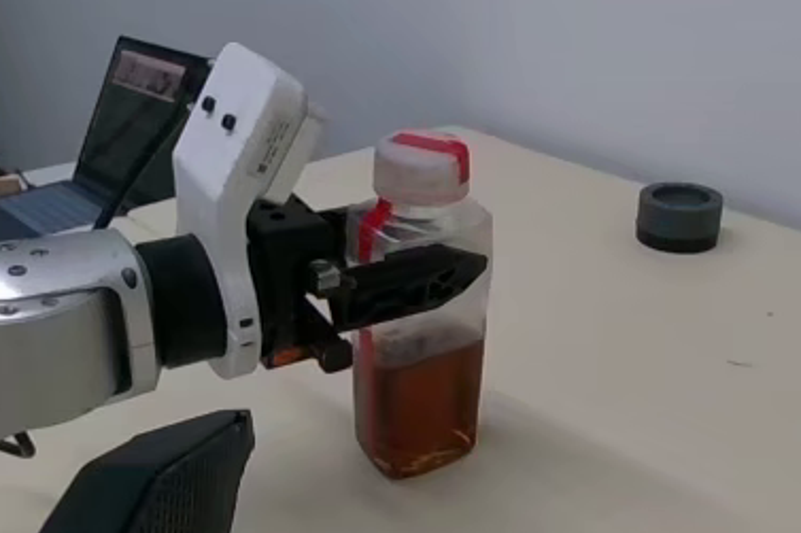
Question: width of the white-pink cap?
Answer: About 3.5 centimetres across.

Question: Tell me the distance from the camera to the bottle.
Answer: 35.8 centimetres from the camera.

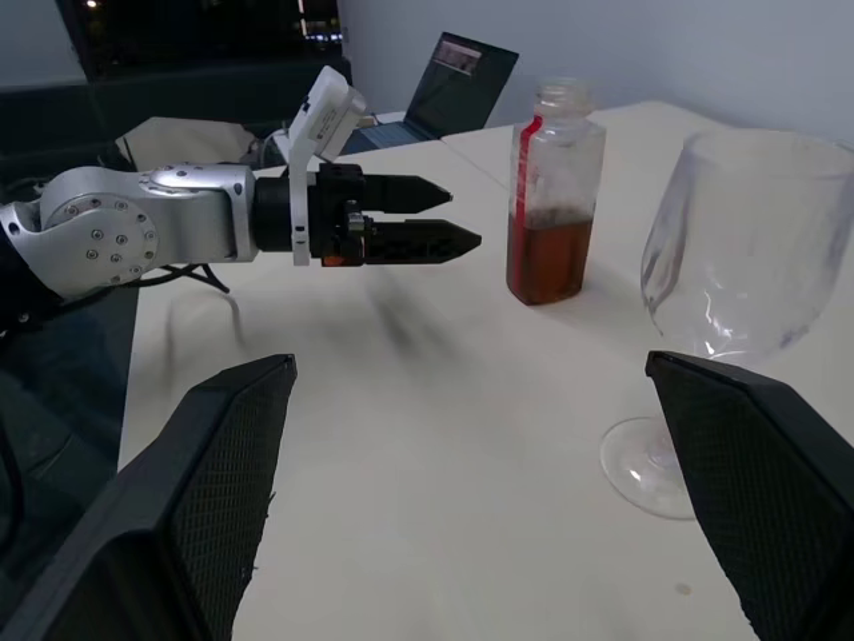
Question: width of the bottle?
Answer: About 5.8 centimetres across.

Question: Tell me the distance from the camera to the bottle.
Answer: 32.6 centimetres from the camera.

